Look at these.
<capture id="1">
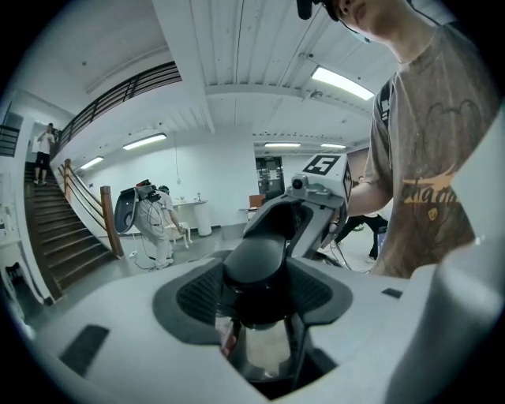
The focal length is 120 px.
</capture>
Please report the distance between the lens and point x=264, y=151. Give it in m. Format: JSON {"estimate_m": 4.36}
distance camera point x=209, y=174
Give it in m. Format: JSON {"estimate_m": 2.71}
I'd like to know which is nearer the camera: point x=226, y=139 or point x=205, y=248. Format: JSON {"estimate": "point x=205, y=248"}
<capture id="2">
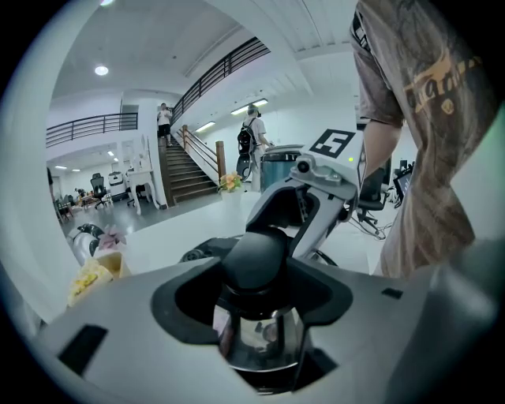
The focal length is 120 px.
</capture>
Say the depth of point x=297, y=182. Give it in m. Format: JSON {"estimate_m": 0.18}
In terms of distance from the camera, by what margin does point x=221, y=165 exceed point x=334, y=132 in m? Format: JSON {"estimate_m": 2.67}
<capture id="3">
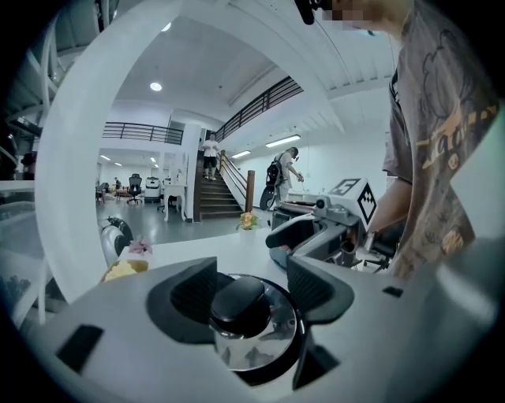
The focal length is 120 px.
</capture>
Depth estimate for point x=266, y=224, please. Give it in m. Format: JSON {"estimate_m": 2.76}
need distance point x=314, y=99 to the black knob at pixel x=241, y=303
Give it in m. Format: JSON {"estimate_m": 2.50}
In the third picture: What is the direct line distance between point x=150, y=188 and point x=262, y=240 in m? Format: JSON {"estimate_m": 5.39}
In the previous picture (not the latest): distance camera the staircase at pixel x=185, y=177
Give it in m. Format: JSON {"estimate_m": 2.82}
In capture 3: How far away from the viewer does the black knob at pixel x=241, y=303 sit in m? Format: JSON {"estimate_m": 0.14}
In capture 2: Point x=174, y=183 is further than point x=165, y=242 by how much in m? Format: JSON {"estimate_m": 2.21}
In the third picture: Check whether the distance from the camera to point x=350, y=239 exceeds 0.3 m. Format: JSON {"estimate": false}
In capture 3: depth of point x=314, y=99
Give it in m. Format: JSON {"estimate_m": 1.48}
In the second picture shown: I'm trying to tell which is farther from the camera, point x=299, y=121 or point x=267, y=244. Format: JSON {"estimate": "point x=299, y=121"}
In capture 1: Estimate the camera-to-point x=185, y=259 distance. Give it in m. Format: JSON {"estimate_m": 1.52}
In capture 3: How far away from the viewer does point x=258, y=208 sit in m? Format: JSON {"estimate_m": 4.66}
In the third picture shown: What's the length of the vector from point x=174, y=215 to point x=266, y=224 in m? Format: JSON {"estimate_m": 2.26}
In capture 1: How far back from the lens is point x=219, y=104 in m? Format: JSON {"estimate_m": 1.90}
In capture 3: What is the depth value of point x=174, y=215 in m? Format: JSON {"estimate_m": 2.59}
